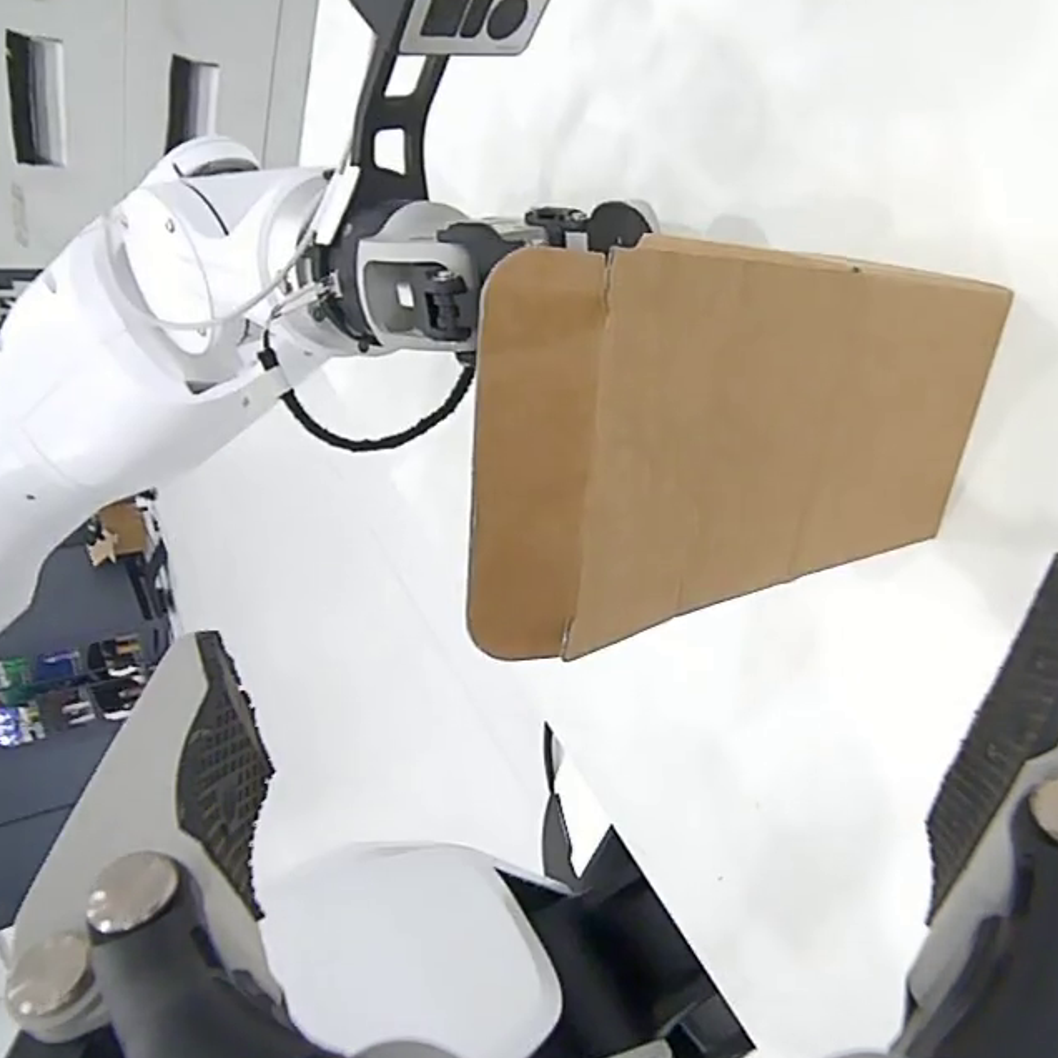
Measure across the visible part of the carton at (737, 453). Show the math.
Actual span ≈ 8.0 cm
Opposite edges: (729, 599), (750, 247)
Span in the image = √((750 − 729)² + (599 − 247)²) = 353 px
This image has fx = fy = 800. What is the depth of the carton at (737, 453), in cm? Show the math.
Distance = focal length × actual span / span in the image = 800 × 8.0 / 353 = 18.1 cm
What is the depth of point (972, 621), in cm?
26.4
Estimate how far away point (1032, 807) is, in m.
0.075
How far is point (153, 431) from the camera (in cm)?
40.7
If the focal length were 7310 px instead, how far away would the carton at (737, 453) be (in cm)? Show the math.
Distance = focal length × actual span / span in the image = 7310 × 8.0 / 353 = 165.7 cm
